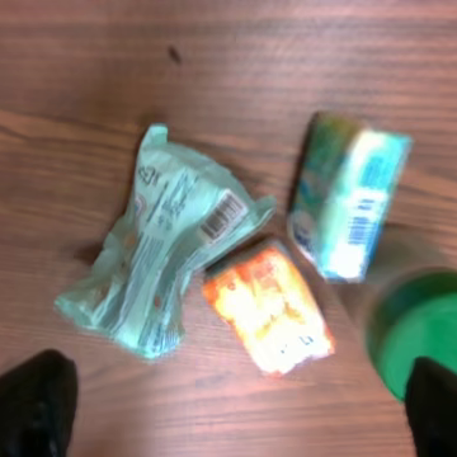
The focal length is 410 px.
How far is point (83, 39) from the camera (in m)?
0.208
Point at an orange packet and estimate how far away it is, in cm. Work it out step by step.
Pixel: (257, 292)
Opposite edges: (238, 333), (307, 287)
Apparent size = √((307 - 238)² + (333 - 287)²) = 83 px
Physical size ≈ 5.0 cm
Depth = focal length × physical size / apparent size = 410 × 5.0 / 83 = 24.7 cm
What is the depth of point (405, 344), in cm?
18.3
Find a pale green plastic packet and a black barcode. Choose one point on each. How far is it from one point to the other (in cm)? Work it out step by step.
Pale green plastic packet: pixel (192, 215), depth ≈ 21.5 cm
Black barcode: pixel (229, 213), depth ≈ 21.7 cm
Offset across the image ≈ 1.9 cm
Depth offset = 21.7 - 21.5 = 0.2 cm
Straight-line distance = √(offset across the image² + depth offset²) = √(1.9² + 0.2²) = 1.9 cm
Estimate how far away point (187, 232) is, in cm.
21.6
